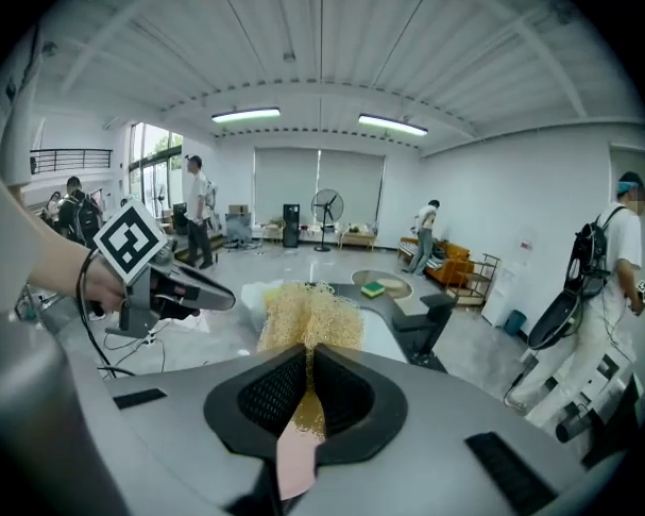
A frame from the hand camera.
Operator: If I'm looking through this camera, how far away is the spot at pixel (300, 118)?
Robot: 2.64 m
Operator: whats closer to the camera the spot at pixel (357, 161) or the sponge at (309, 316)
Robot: the sponge at (309, 316)
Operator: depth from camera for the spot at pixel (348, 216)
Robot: 4.02 m
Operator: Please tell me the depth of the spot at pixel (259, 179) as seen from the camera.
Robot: 3.62 m
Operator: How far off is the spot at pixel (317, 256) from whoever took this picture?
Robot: 3.26 m
